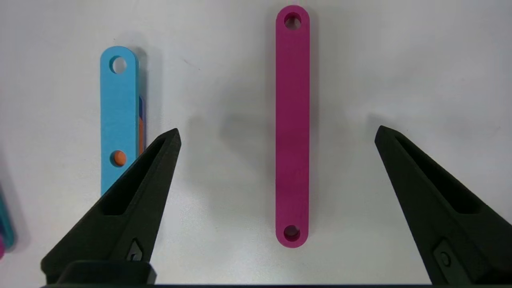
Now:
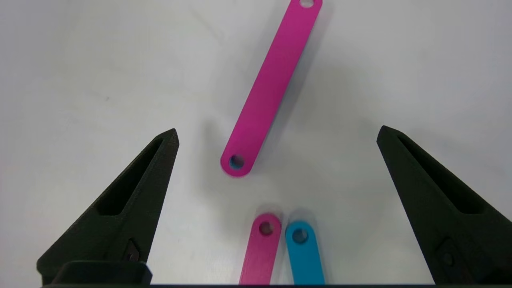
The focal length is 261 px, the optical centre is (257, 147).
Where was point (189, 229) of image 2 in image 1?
[206, 52]
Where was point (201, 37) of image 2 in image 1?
out of view
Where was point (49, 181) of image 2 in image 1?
[41, 41]
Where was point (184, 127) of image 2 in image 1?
out of view
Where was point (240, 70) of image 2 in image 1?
out of view
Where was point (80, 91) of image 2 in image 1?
out of view
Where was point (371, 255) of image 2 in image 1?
[417, 27]
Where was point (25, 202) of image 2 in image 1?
[24, 70]
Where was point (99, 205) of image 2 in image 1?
on the gripper
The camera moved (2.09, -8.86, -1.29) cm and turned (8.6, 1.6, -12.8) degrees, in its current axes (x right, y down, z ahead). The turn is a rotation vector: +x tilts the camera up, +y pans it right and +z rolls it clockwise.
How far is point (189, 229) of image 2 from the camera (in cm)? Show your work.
In image 1: (206, 52)
Lens distortion: small
Without the rotation = (206, 52) rotated by (-8.6, -1.6, 12.8) degrees = (218, 85)
Parallax in y = 85 - 229 = -144 px
Pixels from centre = 85 - 147 = -62 px
Depth = (focal length × move down - pixels from centre × move ahead) / parallax = (261 × (-8.86) - (-62) × (-1.29)) / (-144) = (-2312.46 - 79.98) / (-144) = -2392.44 / (-144) = 16.6 cm
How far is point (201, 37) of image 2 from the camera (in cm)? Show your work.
In image 1: out of view, so can't triangulate
Depth ≈ 17.8 cm
